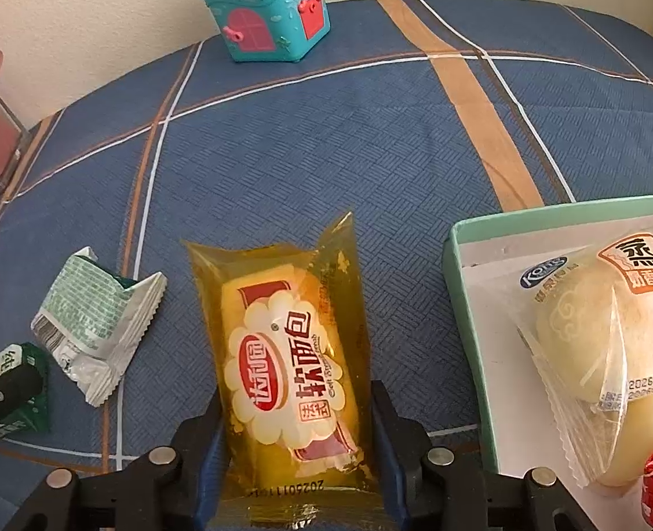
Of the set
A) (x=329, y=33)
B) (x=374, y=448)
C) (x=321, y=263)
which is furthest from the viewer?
(x=329, y=33)

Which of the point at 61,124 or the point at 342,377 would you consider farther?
the point at 61,124

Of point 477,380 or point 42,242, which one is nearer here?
point 477,380

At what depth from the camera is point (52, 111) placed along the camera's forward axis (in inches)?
13.23

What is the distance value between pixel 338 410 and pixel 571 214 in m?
0.118

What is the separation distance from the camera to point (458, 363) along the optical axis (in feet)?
0.415

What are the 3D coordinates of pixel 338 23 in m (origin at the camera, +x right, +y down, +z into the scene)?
(0.016, -0.229, 0.280)

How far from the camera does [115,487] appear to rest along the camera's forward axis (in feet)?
0.199

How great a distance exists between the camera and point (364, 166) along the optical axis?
0.587 ft

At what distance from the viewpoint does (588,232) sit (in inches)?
4.97

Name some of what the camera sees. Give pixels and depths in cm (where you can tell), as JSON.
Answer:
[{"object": "green-rimmed tray", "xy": [464, 304], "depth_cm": 10.8}, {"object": "bun pack", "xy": [604, 327]}, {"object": "yellow bread pack", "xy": [291, 350], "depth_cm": 9.2}, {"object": "teal toy house box", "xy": [267, 14], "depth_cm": 21.3}]

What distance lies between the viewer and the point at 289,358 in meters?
0.092

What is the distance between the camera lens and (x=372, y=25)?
0.877 ft

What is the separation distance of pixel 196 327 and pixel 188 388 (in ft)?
0.093

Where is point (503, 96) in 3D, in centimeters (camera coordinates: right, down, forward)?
(11.6, -11.0, 19.2)

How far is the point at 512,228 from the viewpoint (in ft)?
0.402

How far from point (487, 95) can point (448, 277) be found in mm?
142

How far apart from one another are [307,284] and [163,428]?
9.5cm
